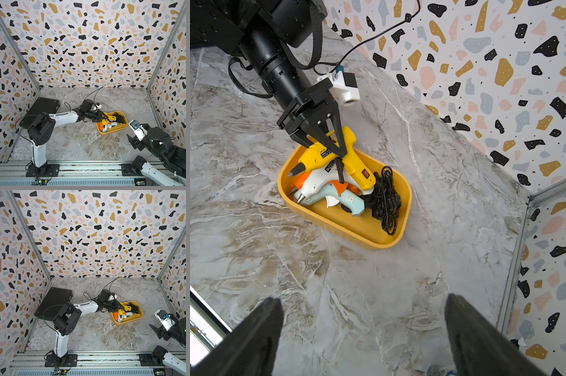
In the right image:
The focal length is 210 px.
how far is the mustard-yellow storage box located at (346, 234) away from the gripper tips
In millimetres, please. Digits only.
291

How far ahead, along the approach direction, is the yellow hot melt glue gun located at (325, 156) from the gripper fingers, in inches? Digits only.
10.4

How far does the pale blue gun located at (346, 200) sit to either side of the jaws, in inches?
left 1.5

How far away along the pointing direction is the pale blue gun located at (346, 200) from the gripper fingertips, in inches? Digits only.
10.9

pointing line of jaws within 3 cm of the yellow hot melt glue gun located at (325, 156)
nope

